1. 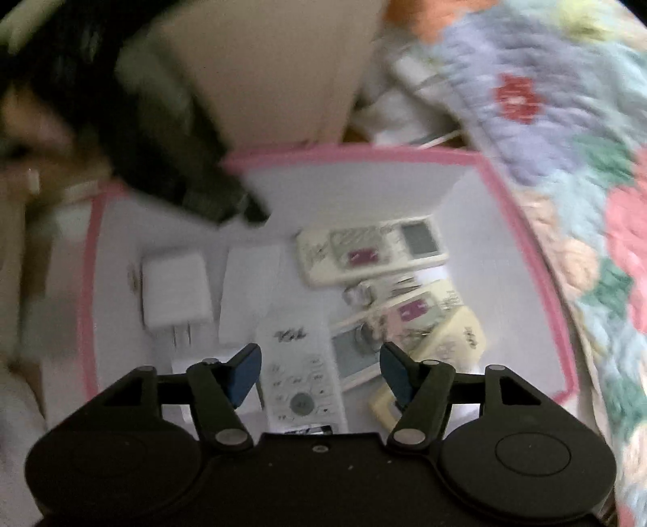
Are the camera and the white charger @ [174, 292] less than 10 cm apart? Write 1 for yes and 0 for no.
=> 0
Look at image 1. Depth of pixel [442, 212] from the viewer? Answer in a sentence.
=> That's 27.3 cm.
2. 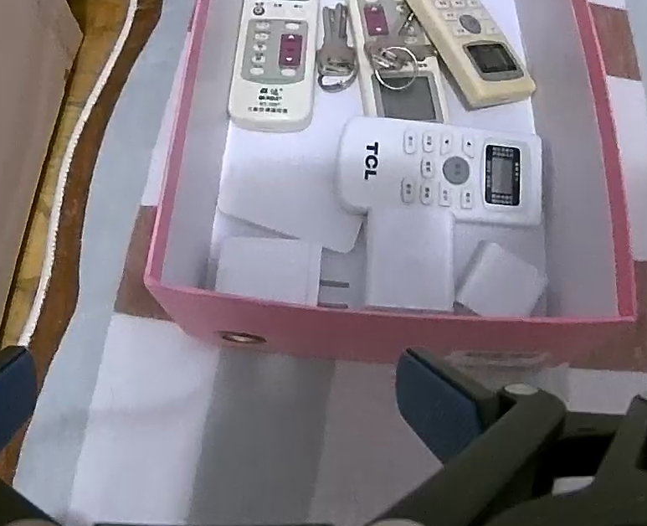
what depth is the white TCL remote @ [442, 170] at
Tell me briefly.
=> Looks like 35.8 cm.
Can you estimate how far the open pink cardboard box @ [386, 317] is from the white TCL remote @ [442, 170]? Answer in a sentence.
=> I'd say 13.1 cm.
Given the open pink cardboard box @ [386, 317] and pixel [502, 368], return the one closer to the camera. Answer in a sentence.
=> Pretty sure it's the open pink cardboard box @ [386, 317].
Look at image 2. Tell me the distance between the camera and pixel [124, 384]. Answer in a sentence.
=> It's roughly 34.0 cm from the lens.
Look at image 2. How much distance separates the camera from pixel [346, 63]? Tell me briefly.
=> Estimated at 40.4 cm.
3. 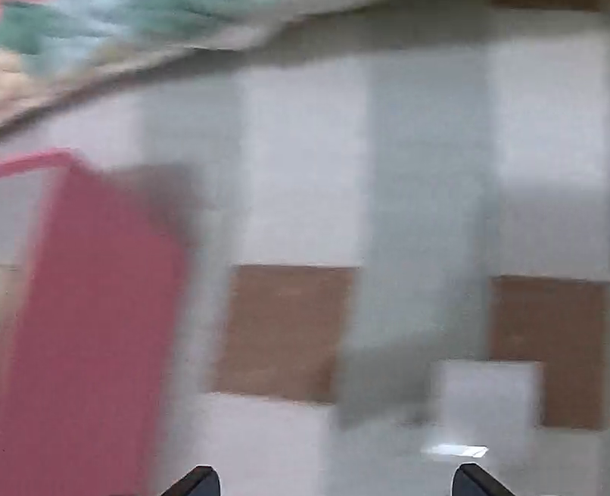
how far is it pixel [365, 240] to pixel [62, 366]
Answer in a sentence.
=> I get 15.1 cm.
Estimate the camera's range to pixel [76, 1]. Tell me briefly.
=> Roughly 23.5 cm.
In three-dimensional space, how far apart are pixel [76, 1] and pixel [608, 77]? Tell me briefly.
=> 25.0 cm or so.
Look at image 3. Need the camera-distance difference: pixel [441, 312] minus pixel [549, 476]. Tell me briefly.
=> Approximately 5.0 cm.
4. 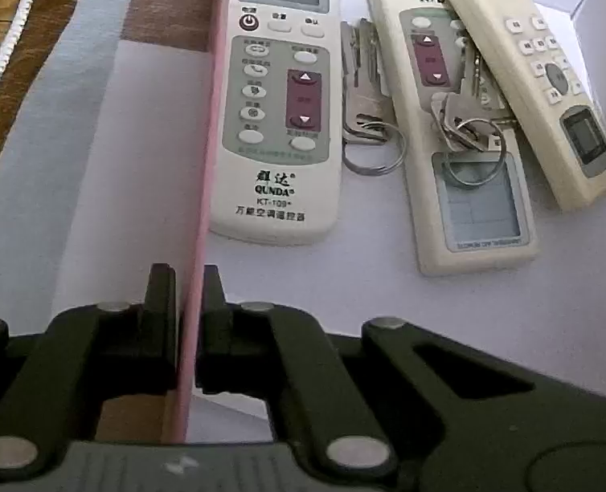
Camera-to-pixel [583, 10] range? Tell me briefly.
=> Estimated at 28.8 cm.
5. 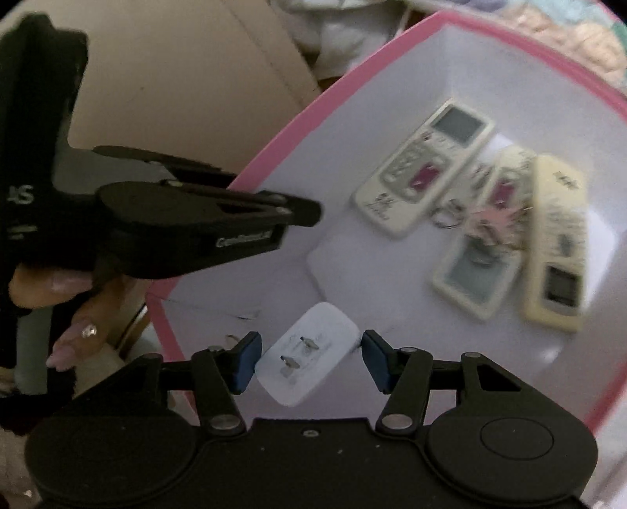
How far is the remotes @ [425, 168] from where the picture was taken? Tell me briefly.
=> Around 20.5 cm.
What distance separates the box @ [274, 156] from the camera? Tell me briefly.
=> 14.7 cm from the camera.
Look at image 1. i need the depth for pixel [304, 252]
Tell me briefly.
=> Maybe 25.4 cm.
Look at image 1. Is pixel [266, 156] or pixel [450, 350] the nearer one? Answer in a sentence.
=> Pixel [266, 156] is closer to the camera.
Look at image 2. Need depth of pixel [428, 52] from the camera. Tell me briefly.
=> Estimated at 39.7 cm.
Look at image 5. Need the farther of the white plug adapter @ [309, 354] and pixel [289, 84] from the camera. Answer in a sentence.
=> It would be pixel [289, 84].
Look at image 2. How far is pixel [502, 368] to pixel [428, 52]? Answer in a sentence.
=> That's roughly 20.4 cm.
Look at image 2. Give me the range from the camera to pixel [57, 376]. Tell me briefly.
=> Approximately 34.2 cm.
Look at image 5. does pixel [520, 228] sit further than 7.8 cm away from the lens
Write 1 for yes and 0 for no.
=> 1
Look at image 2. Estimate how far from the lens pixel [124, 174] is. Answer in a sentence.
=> It's 38.1 cm away.
